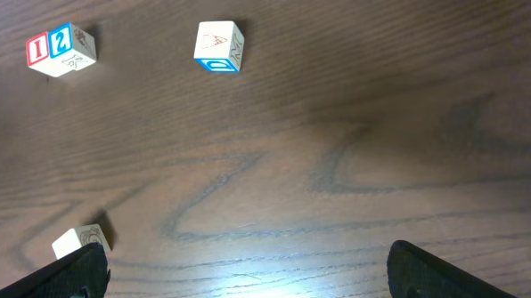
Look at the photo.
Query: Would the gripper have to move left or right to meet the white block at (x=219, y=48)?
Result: left
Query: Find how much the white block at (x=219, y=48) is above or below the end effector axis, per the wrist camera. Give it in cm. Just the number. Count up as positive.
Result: 5.6
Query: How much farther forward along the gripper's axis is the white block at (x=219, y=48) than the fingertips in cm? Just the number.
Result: 16.7
